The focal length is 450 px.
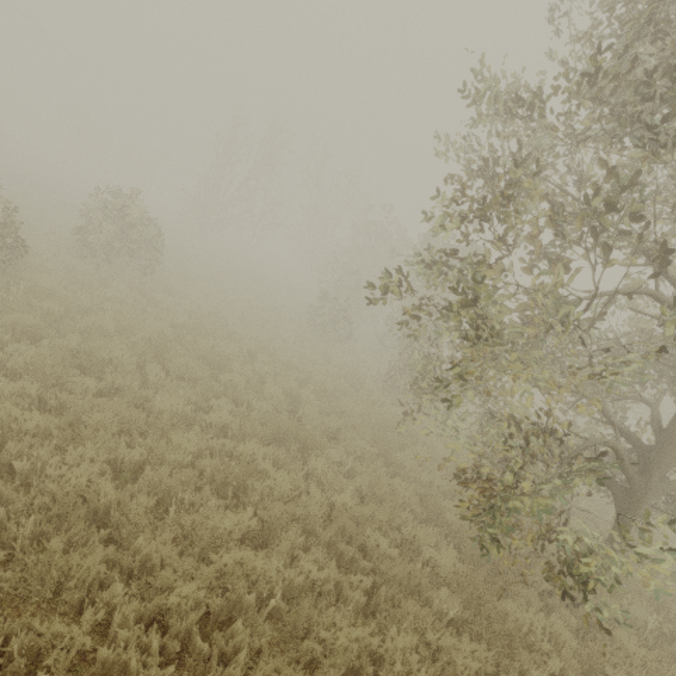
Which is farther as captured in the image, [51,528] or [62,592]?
[51,528]

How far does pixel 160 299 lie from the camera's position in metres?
13.9

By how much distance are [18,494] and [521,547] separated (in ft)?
18.7

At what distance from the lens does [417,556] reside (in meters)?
7.00

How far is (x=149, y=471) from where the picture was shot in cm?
571

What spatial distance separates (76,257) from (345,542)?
13.7 m

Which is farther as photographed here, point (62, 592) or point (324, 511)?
point (324, 511)

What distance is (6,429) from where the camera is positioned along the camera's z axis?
17.7ft

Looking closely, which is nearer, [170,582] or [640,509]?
[170,582]

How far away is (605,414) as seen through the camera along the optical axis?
7867mm

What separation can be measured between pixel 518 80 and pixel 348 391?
343 inches

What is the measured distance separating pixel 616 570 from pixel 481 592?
2084mm

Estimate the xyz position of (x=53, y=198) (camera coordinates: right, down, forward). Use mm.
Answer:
(-16562, -8008, 26628)

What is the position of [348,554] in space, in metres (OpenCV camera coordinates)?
(0.14, 2.92, 5.81)

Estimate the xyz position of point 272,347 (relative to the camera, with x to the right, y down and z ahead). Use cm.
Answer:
(-203, 34, 1391)

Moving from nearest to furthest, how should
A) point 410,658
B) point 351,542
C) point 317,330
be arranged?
point 410,658, point 351,542, point 317,330

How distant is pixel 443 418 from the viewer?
807cm

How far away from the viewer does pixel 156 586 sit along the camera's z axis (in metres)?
4.24

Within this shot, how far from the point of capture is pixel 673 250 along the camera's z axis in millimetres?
4696

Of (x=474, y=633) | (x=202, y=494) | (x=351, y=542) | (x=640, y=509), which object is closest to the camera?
(x=474, y=633)

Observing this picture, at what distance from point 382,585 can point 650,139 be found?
6.04m

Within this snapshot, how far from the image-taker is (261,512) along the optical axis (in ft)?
18.3

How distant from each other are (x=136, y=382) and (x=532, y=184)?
690cm
